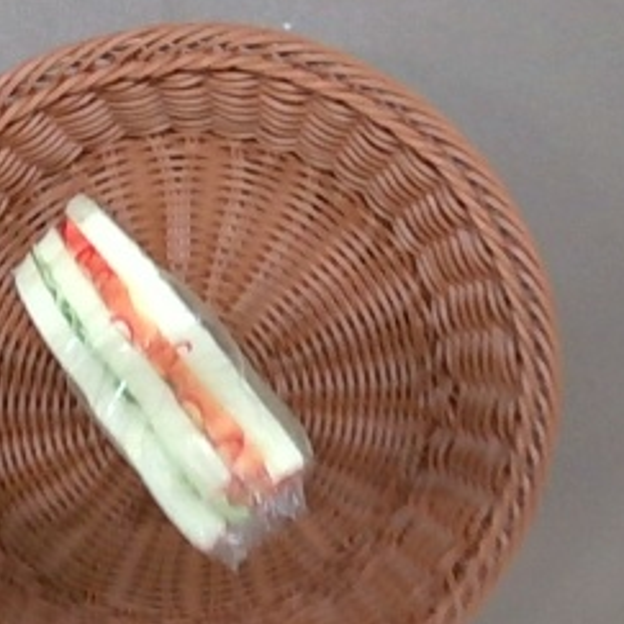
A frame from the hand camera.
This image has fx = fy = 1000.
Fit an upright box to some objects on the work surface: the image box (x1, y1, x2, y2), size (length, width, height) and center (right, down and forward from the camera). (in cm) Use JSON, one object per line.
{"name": "clear plastic package", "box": [13, 195, 313, 568], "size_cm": [12.2, 5.4, 13.2], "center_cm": [-6.0, 1.6, 37.5]}

